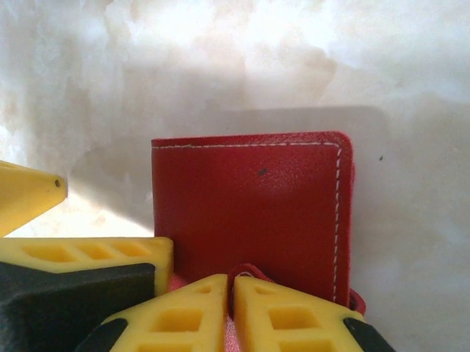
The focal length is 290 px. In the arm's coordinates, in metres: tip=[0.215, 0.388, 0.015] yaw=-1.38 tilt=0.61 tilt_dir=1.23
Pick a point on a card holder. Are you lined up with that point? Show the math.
Card holder: pixel (250, 199)
Spot straight below the gripper: (237, 288)
Error right in the picture: about 0.002 m
Error up in the picture: about 0.029 m
Picture right, in the arm's axes = (cos(yaw), sin(yaw)) = (cos(-1.38), sin(-1.38)) = (0.190, -0.982)
Picture up, in the arm's axes = (-sin(yaw), cos(yaw)) = (0.982, 0.190)
Move = error right * picture right + error up * picture up = 0.002 * (0.190, -0.982) + 0.029 * (0.982, 0.190) = (0.029, 0.004) m
Goal = tip + move = (0.215, 0.388) + (0.029, 0.004) = (0.244, 0.392) m
Distance to move = sqrt(0.029^2 + 0.004^2) = 0.029 m
Lined up (within 0.02 m)? 0.029 >= 0.02, so no
